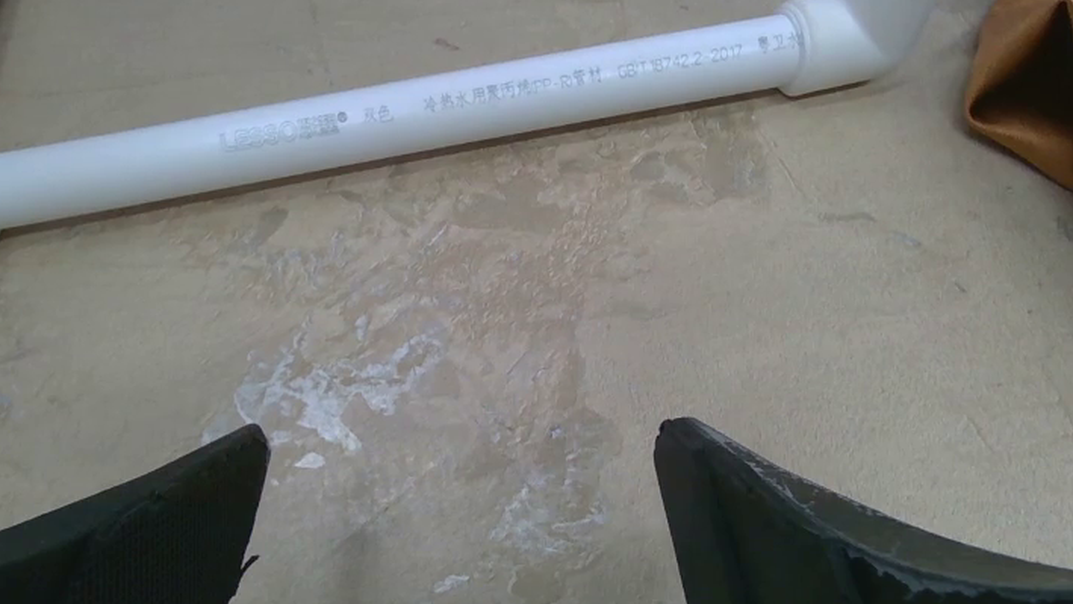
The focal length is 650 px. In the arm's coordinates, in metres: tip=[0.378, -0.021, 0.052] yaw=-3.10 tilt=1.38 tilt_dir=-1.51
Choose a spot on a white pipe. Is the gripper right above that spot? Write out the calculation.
White pipe: at (389, 120)
Where the gripper would land: (487, 491)
Error right in the image ≈ -0.032 m
Error up in the image ≈ 0.120 m
Image right, in the arm's axes = (cos(yaw), sin(yaw)) = (cos(-3.10), sin(-3.10)) = (-0.999, -0.042)
Image up, in the arm's axes = (-sin(yaw), cos(yaw)) = (0.042, -0.999)
Move = error right × image right + error up × image up = -0.032 × (-0.999, -0.042) + 0.120 × (0.042, -0.999) = (0.037, -0.119) m
New position = tip + move = (0.378, -0.021) + (0.037, -0.119) = (0.415, -0.140) m
Distance to move = √(0.037² + (-0.119)²) = 0.125 m
Lined up (within 0.02 m)? 0.125 ≥ 0.02, so no
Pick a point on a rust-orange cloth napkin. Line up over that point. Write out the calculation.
Rust-orange cloth napkin: at (1054, 64)
Where the gripper would land: (487, 491)
Error right in the image ≈ 0.186 m
Error up in the image ≈ 0.125 m
Image right, in the arm's axes = (cos(yaw), sin(yaw)) = (cos(-3.10), sin(-3.10)) = (-0.999, -0.042)
Image up, in the arm's axes = (-sin(yaw), cos(yaw)) = (0.042, -0.999)
Move = error right × image right + error up × image up = 0.186 × (-0.999, -0.042) + 0.125 × (0.042, -0.999) = (-0.181, -0.133) m
New position = tip + move = (0.378, -0.021) + (-0.181, -0.133) = (0.197, -0.154) m
Distance to move = √((-0.181)² + (-0.133)²) = 0.225 m
Already lined up (within 0.02 m)? 0.225 ≥ 0.02, so no
